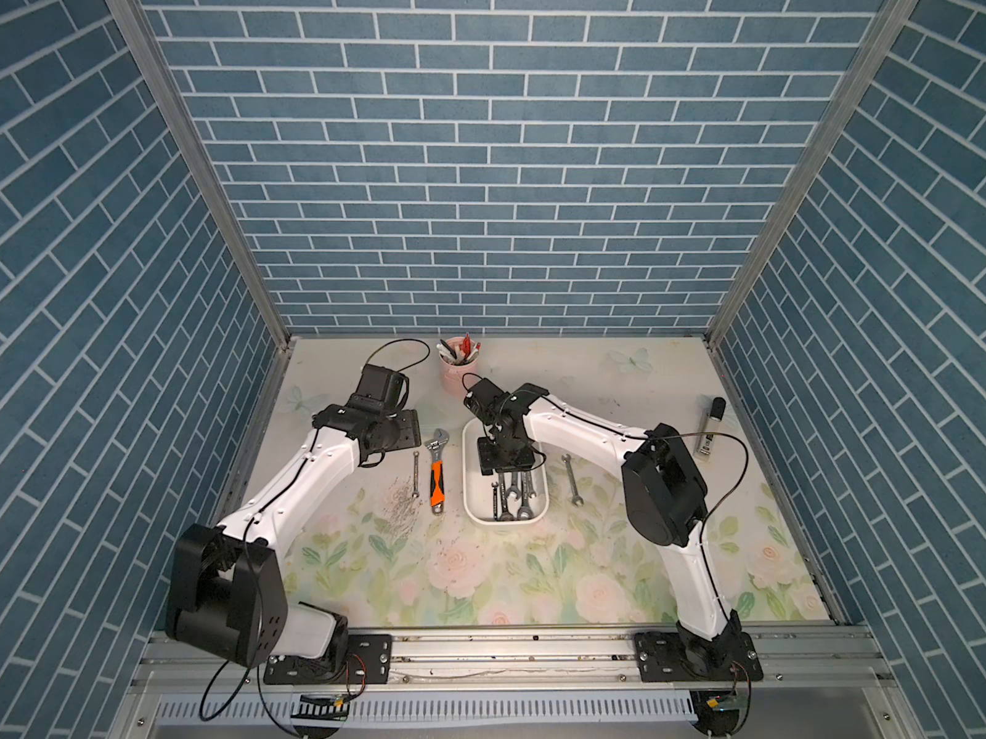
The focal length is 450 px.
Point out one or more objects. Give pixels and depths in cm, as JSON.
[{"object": "orange black adjustable wrench", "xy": [440, 438], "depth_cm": 101.7}]
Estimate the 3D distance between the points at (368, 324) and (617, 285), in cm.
66.6
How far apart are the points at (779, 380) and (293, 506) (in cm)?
102.3
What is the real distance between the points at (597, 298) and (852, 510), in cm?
67.7
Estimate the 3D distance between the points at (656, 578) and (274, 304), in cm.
108.4
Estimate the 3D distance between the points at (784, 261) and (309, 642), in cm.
115.7
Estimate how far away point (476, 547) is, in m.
0.871
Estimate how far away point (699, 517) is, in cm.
58.0
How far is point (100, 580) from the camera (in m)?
0.668
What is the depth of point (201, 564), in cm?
44.7
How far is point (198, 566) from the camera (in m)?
0.418
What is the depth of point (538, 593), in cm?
82.5
